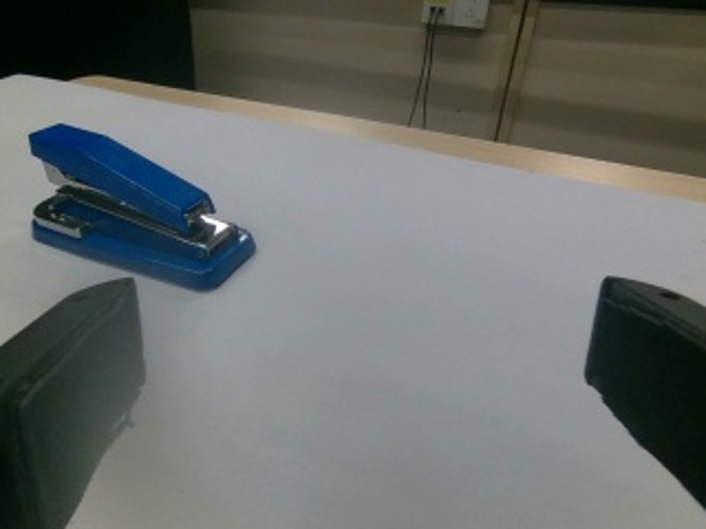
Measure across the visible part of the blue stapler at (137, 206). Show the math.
Actual span ≈ 5.7 cm
Opposite edges: (118, 265), (151, 165)
Span in the image = sqrt((151 - 118)^2 + (265 - 165)^2) = 105 px
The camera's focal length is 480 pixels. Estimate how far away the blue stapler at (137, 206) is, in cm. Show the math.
Distance = focal length * actual span / span in the image = 480 * 5.7 / 105 = 26.1 cm
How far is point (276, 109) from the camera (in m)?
0.54
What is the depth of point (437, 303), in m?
0.24
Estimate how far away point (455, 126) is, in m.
1.46
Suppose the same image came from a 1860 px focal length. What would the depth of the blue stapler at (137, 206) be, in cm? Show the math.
Distance = focal length * actual span / span in the image = 1860 * 5.7 / 105 = 101.0 cm
